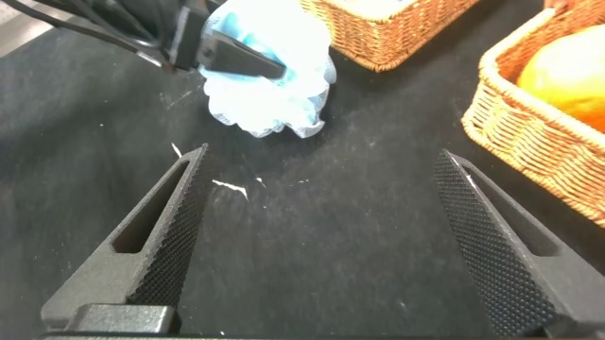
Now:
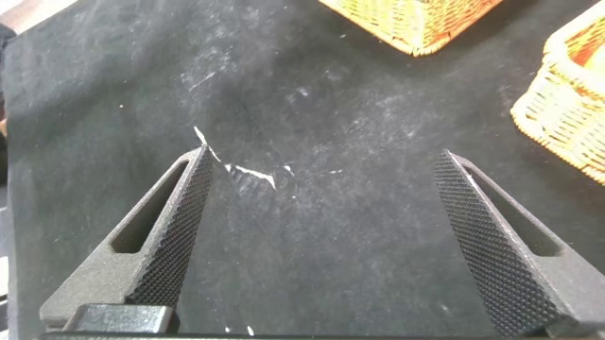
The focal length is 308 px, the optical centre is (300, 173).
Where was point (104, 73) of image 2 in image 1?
[85, 94]
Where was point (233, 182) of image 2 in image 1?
[209, 194]
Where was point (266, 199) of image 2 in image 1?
[238, 210]
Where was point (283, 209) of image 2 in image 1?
[254, 218]
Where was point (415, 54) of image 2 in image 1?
[377, 70]
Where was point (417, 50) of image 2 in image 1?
[378, 66]
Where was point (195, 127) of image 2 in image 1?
[172, 143]
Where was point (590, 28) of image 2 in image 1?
[519, 47]
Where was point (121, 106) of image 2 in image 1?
[101, 125]
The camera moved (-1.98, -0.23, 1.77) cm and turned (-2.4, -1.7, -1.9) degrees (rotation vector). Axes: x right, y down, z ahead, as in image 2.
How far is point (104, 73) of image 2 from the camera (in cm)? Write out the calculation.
Same point in image 1: (85, 94)
Lens distortion: small
Corrected for the turn = (85, 94) rotated by (2.4, 1.7, 1.9) degrees = (99, 75)
Disparity in x = 99 − 104 = -5 px, too small to triangulate
Depth ≈ 43.1 cm
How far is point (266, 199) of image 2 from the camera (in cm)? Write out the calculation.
Same point in image 1: (238, 210)
Lens distortion: small
Corrected for the turn = (238, 210) rotated by (2.4, 1.7, 1.9) degrees = (247, 195)
Disparity in x = 247 − 266 = -19 px
Pixels from centre = 247 − 300 = -53 px
Depth = (focal length × move right − pixels from centre × move ahead) ÷ disparity = (308 × (-1.98) − (-53) × 1.77) ÷ (-19) = (-609.84 − (-93.81)) ÷ (-19) = -516.03 ÷ (-19) = 27.2 cm
